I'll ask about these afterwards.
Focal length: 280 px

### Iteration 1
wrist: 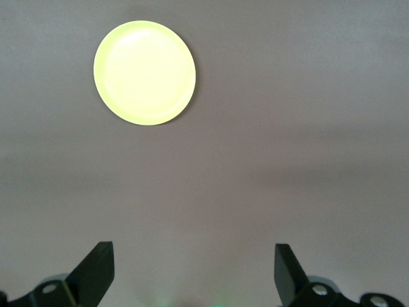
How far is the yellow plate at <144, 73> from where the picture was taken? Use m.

around 0.513 m

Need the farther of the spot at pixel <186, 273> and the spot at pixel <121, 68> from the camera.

the spot at pixel <186, 273>


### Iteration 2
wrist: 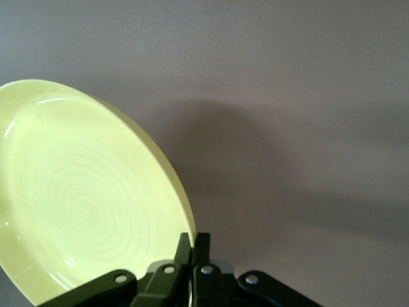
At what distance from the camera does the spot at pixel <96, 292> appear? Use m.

around 0.103 m

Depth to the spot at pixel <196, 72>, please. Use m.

around 0.265 m


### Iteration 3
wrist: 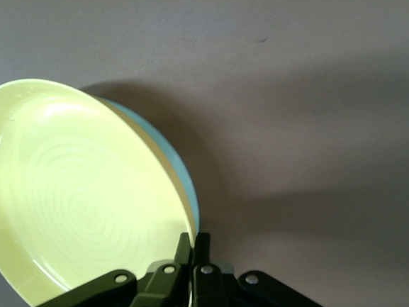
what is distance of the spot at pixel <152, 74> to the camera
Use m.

around 0.184 m

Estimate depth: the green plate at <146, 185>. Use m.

around 0.172 m

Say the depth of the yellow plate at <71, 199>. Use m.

around 0.202 m

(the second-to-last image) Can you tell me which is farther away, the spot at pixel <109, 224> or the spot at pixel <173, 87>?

the spot at pixel <173, 87>

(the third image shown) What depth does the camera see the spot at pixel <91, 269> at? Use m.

around 0.216 m

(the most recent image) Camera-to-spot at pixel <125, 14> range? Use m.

around 0.178 m

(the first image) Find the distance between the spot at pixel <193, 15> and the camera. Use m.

around 0.487 m

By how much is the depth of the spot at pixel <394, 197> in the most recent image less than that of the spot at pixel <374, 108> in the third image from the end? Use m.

0.360 m

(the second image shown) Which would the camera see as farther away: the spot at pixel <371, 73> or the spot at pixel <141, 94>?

the spot at pixel <141, 94>

